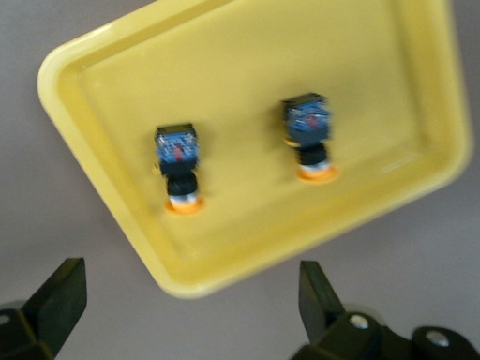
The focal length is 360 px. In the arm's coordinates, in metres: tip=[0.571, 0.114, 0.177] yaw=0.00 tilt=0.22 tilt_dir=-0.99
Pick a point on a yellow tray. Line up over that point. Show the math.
Yellow tray: pixel (336, 13)
Where the gripper would land: (184, 155)
Offset right in the picture ≈ 0.138 m
Offset up in the picture ≈ 0.113 m
Picture right, in the arm's axes = (cos(yaw), sin(yaw)) = (cos(0.00), sin(0.00)) = (1.000, 0.000)
Picture up, in the arm's axes = (-sin(yaw), cos(yaw)) = (0.000, 1.000)
Move = offset right × picture right + offset up × picture up = 0.138 × (1.000, 0.000) + 0.113 × (0.000, 1.000) = (0.138, 0.113) m
Goal = tip + move = (0.571, 0.114) + (0.138, 0.113) = (0.709, 0.227) m
Distance to move = √(0.138² + 0.113²) = 0.178 m
Already lined up (within 0.02 m)? 0.178 ≥ 0.02, so no
